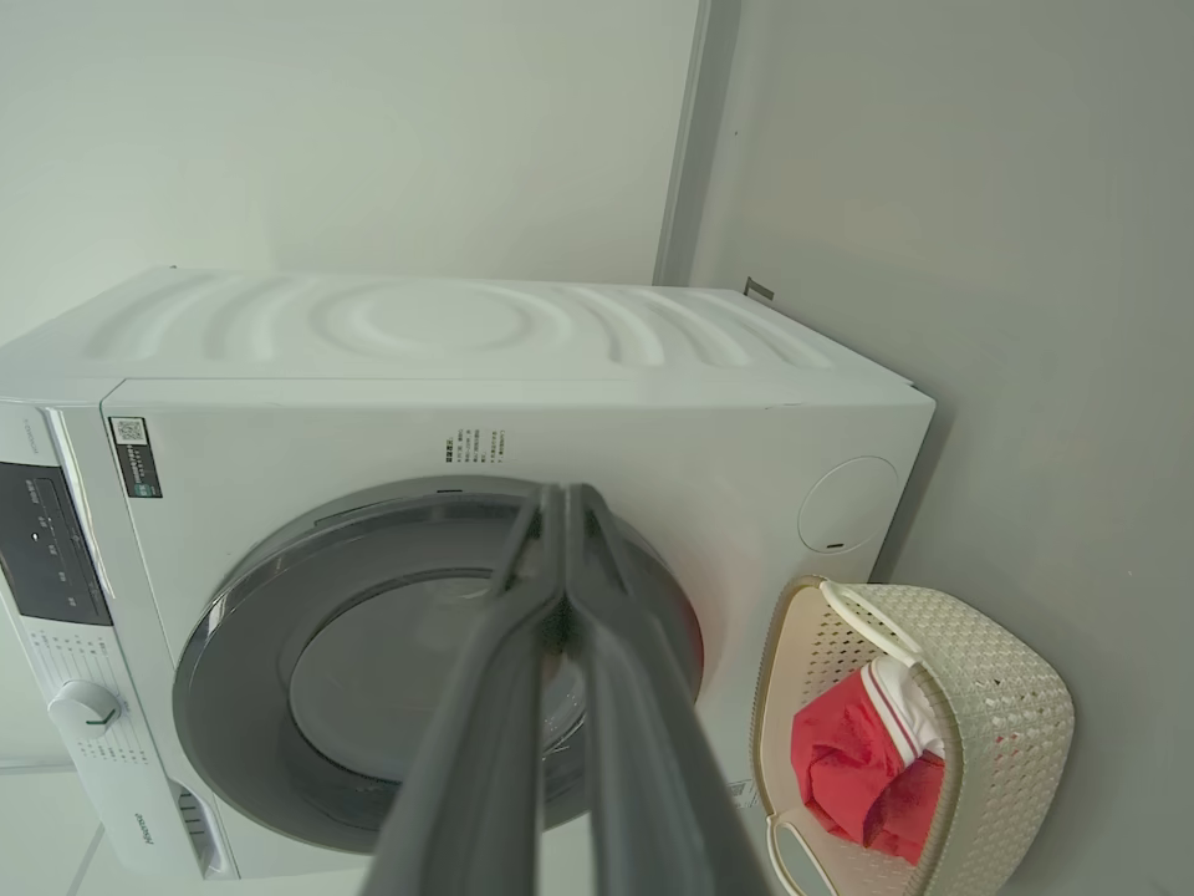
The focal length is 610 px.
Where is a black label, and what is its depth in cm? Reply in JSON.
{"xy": [137, 457], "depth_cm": 43.0}
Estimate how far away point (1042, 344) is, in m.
0.446
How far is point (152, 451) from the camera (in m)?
0.424
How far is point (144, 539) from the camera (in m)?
0.466
